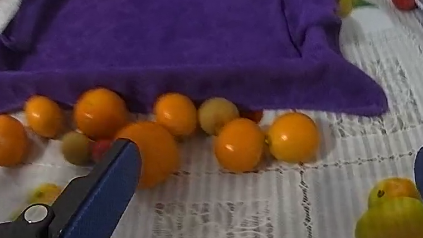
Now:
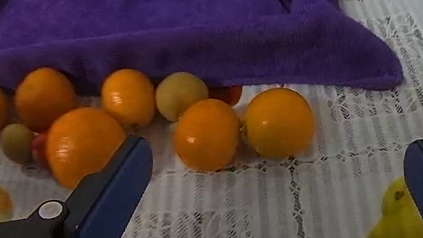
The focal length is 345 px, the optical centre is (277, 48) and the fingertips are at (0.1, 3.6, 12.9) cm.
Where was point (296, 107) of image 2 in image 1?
[306, 126]
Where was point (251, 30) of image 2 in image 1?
[274, 69]
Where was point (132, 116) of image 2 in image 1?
[179, 129]
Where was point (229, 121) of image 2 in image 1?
[256, 135]
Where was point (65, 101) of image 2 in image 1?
[120, 116]
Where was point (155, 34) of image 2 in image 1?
[198, 68]
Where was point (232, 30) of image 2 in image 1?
[260, 69]
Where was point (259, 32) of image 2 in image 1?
[280, 70]
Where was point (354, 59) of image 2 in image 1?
[350, 92]
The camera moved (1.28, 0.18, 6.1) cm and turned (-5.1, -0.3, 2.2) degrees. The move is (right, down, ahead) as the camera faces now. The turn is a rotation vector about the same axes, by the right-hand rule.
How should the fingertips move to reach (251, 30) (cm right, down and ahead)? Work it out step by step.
Same point in image 1: (274, 69)
Lens distortion: small
Corrected for the turn = (274, 69) rotated by (5.1, 0.3, -2.2) degrees = (276, 38)
Disparity in x = 276 − 251 = 25 px
Pixels from centre = 276 − 277 = -1 px
Depth = (focal length × move right − pixels from centre × move ahead) ÷ disparity = (345 × 1.28 − (-1) × 6.1) ÷ 25 = (441.6 − (-6.1)) ÷ 25 = 447.7 ÷ 25 = 17.9 cm
Right of the camera = (x − centre x) × depth ÷ focal length = (251 − 277) × 17.9 ÷ 345 = -1.3 cm
Down from the camera = (y − centre y) × depth ÷ focal length = (30 − 48) × 17.9 ÷ 345 = -0.9 cm
From the fingertips = (right, down, depth) − fingertips = (-1.3, -0.9, 17.9) − (0.1, 3.6, 12.9) = (-1.4, -4.5, 5.0) cm
Between the fingers? no
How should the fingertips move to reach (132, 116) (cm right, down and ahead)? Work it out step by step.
Same point in image 1: (179, 129)
Lens distortion: too large to triangulate
Depth ≈ 16.6 cm
Right of the camera ≈ -7.5 cm
Down from the camera ≈ 3.5 cm
From the fingertips = (right, down, depth) − fingertips = (-7.5, 3.5, 16.6) − (0.1, 3.6, 12.9) = (-7.6, -0.1, 3.7) cm
Between the fingers? no
